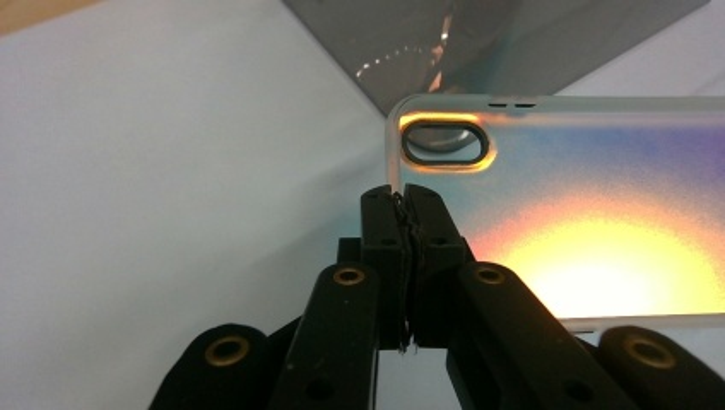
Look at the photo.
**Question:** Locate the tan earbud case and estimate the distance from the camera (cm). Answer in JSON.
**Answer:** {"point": null, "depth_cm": null}

**Question:** Quick one: depth of the surface at (580, 28) (cm)? No need to be exact. Answer in JSON.
**Answer:** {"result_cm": 21}

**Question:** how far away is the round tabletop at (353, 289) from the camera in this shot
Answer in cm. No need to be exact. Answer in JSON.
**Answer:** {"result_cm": null}

